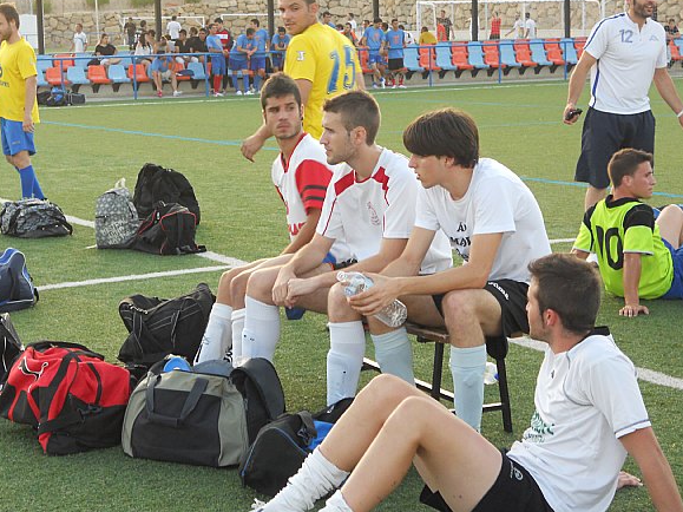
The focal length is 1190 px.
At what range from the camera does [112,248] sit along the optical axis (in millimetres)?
9349

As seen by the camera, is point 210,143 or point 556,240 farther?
point 210,143

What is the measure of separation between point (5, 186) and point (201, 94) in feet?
59.1

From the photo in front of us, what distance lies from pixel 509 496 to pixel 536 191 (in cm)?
877

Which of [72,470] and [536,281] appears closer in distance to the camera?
[536,281]

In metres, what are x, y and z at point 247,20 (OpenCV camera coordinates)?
(-4.94, -12.33, 62.34)

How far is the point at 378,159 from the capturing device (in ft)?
17.2

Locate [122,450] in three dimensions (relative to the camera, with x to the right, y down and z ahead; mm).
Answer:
(-892, 789, 4855)

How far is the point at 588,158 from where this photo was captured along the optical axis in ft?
29.1

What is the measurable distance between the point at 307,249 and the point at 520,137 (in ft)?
42.1

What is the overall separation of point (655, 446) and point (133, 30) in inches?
1485

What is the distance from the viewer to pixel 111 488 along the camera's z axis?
14.6 feet

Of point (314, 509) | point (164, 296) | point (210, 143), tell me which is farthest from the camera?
point (210, 143)

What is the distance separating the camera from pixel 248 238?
962 cm

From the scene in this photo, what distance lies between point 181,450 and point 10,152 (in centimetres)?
744

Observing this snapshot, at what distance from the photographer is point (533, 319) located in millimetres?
3680

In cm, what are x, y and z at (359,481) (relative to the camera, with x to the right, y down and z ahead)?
(5, 66, 348)

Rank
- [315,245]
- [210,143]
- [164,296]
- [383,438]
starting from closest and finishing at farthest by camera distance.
[383,438] → [315,245] → [164,296] → [210,143]

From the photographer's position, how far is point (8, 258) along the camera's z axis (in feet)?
24.8

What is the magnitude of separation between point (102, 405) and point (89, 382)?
0.11 metres

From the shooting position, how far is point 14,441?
500 centimetres

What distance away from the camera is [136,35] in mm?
40259

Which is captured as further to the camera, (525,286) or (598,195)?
(598,195)
